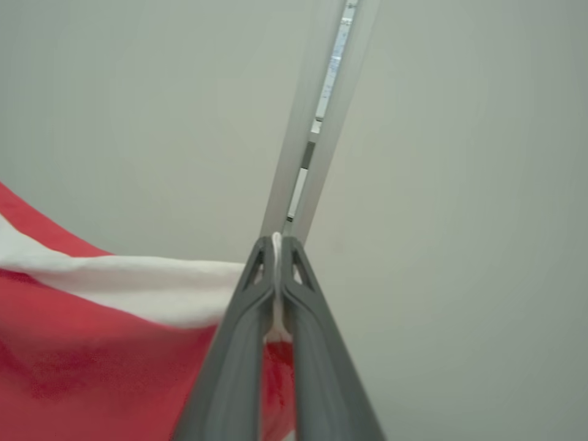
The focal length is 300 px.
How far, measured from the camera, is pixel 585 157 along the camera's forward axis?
0.404 meters

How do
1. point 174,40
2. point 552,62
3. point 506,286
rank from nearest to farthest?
point 552,62
point 506,286
point 174,40

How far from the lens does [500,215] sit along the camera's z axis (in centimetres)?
43.9

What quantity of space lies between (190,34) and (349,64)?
276 mm

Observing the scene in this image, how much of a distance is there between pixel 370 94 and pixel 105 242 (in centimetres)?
58.4

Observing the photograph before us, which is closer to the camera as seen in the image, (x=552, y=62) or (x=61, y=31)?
(x=552, y=62)

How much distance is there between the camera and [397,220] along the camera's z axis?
0.472 m

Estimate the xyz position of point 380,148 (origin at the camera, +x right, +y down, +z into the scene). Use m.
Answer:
(0.127, -0.107, 0.461)

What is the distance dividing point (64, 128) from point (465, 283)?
31.47 inches

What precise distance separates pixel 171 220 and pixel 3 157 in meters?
0.489

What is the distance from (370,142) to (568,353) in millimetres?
413

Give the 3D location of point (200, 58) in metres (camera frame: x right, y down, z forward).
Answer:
(-0.159, -0.277, 0.500)

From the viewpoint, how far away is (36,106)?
599 mm

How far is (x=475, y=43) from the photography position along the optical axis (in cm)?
41.1

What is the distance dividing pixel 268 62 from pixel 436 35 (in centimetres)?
23.9

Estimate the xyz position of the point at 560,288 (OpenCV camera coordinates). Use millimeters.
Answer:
(365, 93, 437)

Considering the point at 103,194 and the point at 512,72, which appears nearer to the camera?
the point at 512,72

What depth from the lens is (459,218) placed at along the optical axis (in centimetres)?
45.2

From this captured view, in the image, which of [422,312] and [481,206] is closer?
[481,206]

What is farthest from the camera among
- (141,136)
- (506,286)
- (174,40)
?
(141,136)

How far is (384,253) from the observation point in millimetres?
485

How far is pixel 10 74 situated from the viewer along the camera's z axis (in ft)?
1.972

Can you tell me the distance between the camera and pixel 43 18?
0.557 metres
